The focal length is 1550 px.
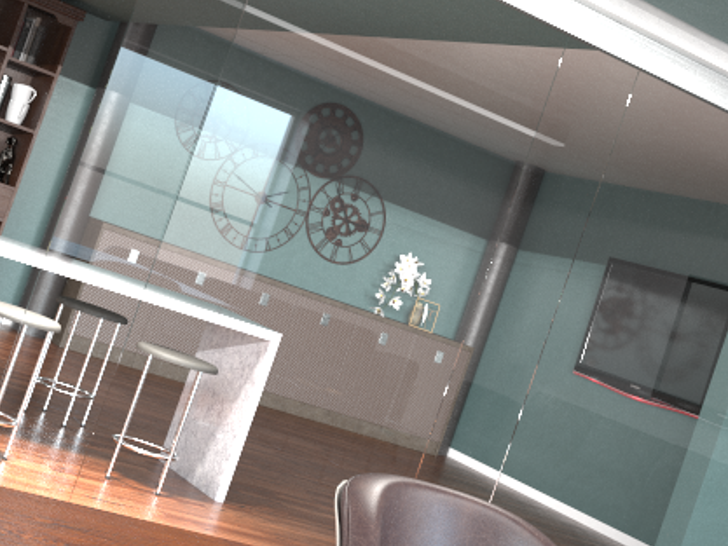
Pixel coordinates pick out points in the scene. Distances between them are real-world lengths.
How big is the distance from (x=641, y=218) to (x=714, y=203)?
290 mm

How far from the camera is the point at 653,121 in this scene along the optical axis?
4.69 metres

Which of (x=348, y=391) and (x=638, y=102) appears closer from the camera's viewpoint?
(x=348, y=391)

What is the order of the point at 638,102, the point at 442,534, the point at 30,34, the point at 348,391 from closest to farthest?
the point at 442,534 → the point at 348,391 → the point at 638,102 → the point at 30,34

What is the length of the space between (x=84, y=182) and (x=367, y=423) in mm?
1085

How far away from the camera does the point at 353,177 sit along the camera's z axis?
4222 mm

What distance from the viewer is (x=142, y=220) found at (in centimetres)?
396

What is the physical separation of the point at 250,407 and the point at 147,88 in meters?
0.91

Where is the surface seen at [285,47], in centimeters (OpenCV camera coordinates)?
(-21, -59, 406)

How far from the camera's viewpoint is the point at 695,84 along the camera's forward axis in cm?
472

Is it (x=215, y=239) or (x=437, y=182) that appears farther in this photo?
(x=437, y=182)

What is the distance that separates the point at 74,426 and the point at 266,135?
35.5 inches

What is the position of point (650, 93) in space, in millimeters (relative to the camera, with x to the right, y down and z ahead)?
(866, -544, 4662)

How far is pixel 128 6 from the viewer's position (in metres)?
8.71

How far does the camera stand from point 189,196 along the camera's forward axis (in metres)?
4.00

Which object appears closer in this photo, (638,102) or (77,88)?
(638,102)

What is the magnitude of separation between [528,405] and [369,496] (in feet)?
8.75

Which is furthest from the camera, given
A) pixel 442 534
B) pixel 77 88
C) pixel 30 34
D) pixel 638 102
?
pixel 77 88

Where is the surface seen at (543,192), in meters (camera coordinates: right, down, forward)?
(0.53, -0.24, 4.53)

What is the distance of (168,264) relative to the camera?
4.01m

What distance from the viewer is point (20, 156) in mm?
9333

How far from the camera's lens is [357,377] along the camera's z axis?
4.33m

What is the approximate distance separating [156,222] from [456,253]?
92 centimetres
